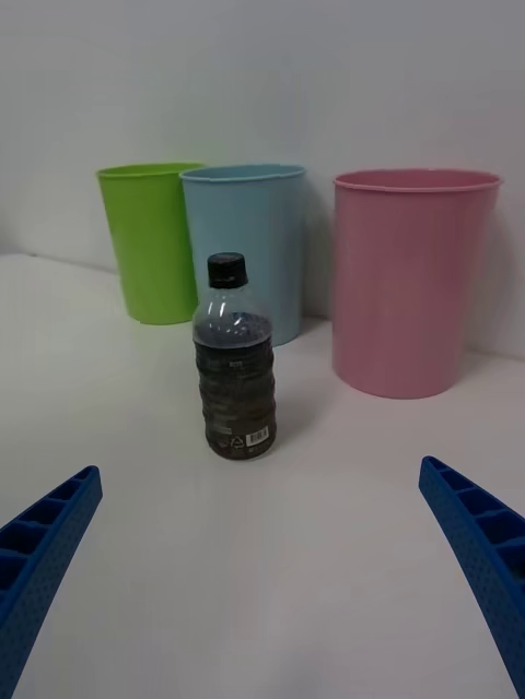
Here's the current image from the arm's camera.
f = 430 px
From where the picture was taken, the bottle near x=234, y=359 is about 34.7 cm away.
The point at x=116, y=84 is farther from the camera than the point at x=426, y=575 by 39.8 cm.
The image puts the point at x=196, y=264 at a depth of 58.1 cm.
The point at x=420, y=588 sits 28.5 cm from the camera.
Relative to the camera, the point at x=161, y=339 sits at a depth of 63.6 cm.
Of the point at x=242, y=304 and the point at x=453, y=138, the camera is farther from the point at x=453, y=138.
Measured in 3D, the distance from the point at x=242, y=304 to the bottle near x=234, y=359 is 4.5 cm.
